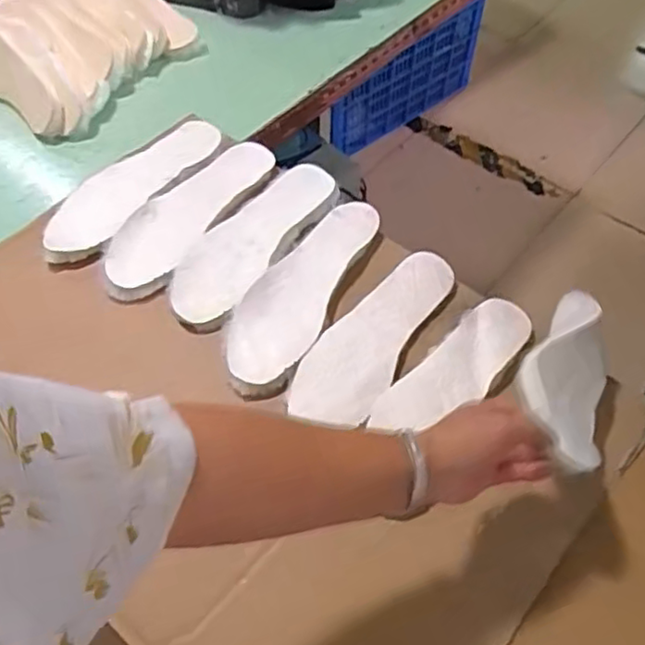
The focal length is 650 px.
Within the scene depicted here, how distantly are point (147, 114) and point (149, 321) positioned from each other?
1.302 ft

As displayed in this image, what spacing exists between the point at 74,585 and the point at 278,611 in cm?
35.8

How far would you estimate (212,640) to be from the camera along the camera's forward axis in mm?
544

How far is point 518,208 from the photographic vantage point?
1.841 meters

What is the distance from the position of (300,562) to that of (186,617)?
11.0cm

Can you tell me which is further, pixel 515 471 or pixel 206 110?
pixel 206 110

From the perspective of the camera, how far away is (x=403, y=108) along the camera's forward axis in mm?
1921

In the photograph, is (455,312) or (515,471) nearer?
(515,471)

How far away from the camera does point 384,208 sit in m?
1.829

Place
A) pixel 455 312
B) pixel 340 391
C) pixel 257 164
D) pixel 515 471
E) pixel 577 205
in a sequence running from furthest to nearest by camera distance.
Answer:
pixel 577 205
pixel 257 164
pixel 455 312
pixel 340 391
pixel 515 471

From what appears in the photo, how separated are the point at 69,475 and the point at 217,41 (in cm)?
91.3

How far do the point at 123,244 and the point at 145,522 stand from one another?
52.5 cm

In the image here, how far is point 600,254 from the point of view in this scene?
5.619 feet

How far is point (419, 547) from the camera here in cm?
58.5

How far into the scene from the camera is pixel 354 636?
0.533 metres

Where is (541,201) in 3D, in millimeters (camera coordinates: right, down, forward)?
(600, -330, 1837)

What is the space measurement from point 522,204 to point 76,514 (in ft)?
5.791

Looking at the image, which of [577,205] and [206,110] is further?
[577,205]

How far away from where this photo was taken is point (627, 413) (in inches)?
25.95

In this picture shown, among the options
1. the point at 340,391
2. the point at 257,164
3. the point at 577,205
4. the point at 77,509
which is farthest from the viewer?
the point at 577,205

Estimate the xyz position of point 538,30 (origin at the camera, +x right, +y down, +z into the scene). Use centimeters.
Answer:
(69.7, -94.7, 220.6)

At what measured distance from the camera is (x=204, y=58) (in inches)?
39.85

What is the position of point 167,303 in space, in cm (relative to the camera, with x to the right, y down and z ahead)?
(-17.8, -2.1, 73.7)
